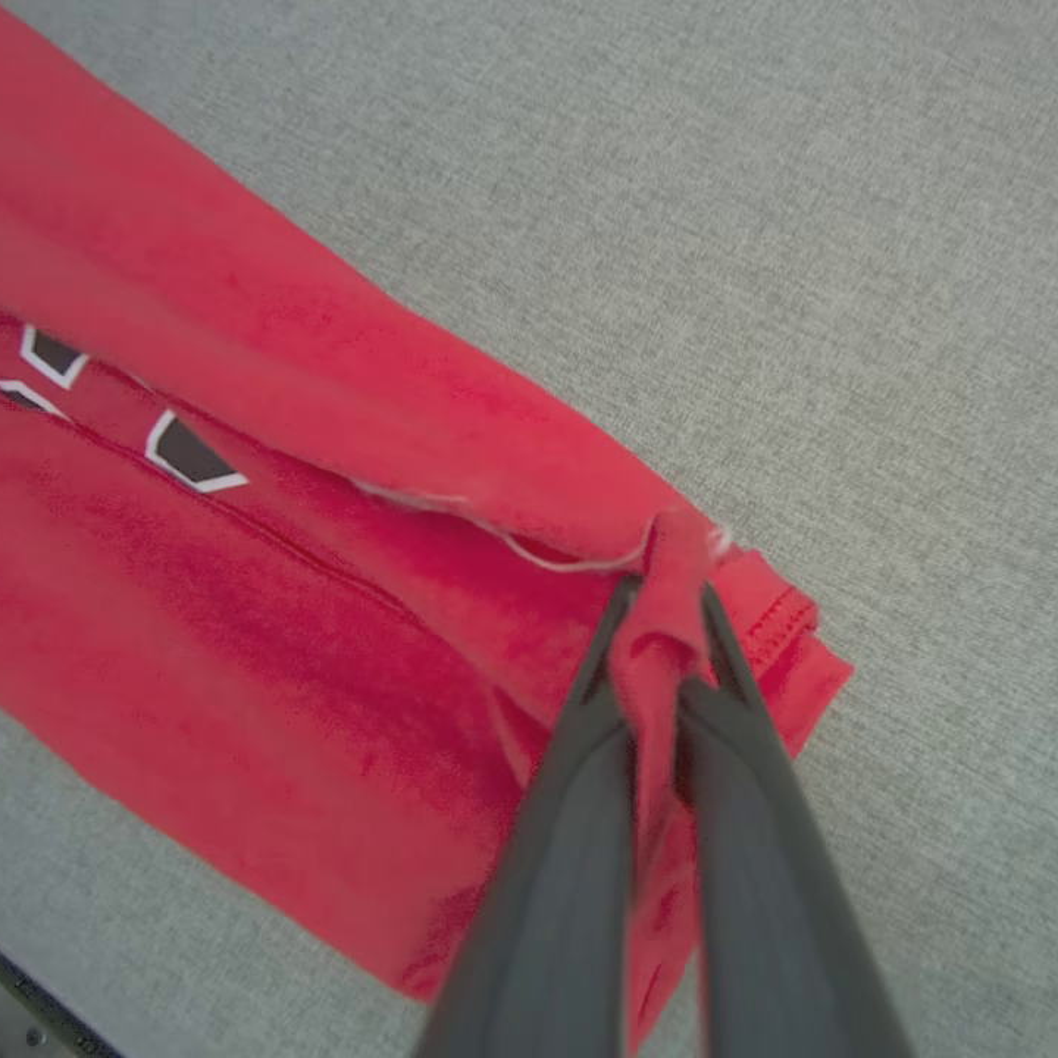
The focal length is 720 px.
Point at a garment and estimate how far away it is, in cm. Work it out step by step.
Pixel: (229, 519)
Edges: (30, 728), (351, 271)
Span in the image = √((351 - 30)² + (728 - 271)²) = 558 px
Real span ≈ 13.6 cm
Distance = focal length · real span / span in the image = 720 · 13.6 / 558 = 17.5 cm
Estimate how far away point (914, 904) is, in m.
0.156
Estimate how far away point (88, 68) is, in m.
0.210
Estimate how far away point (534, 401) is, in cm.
17.3
